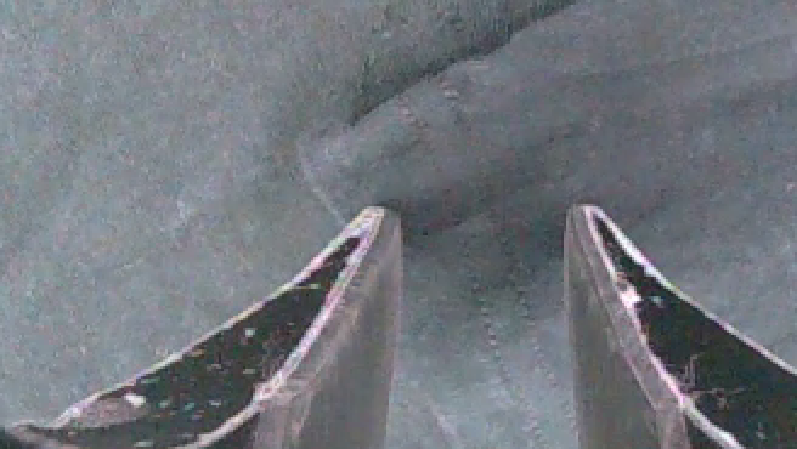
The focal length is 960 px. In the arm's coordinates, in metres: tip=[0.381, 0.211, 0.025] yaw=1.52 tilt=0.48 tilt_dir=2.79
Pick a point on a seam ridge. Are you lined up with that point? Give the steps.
Seam ridge: pixel (462, 76)
Spot straight below the gripper: (479, 220)
Error right in the picture ≈ -0.002 m
Error up in the picture ≈ 0.025 m
Picture right, in the arm's axes = (cos(yaw), sin(yaw)) = (cos(1.52), sin(1.52)) = (0.051, 0.999)
Picture up, in the arm's axes = (-sin(yaw), cos(yaw)) = (-0.999, 0.051)
Move = error right * picture right + error up * picture up = -0.002 * (0.051, 0.999) + 0.025 * (-0.999, 0.051) = (-0.025, -0.001) m
New position = tip + move = (0.381, 0.211) + (-0.025, -0.001) = (0.356, 0.210) m
Distance to move = sqrt((-0.025)^2 + (-0.001)^2) = 0.025 m
Lined up (within 0.02 m)? 0.025 >= 0.02, so no
